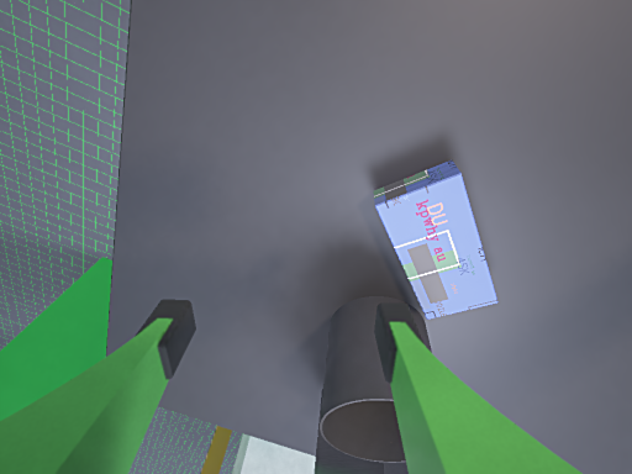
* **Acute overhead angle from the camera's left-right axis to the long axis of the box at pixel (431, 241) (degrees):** 63 deg
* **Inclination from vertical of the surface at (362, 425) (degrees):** 0 deg
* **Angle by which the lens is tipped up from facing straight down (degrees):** 35 deg
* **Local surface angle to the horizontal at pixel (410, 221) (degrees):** 0 deg
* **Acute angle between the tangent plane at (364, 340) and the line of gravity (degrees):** 0 deg
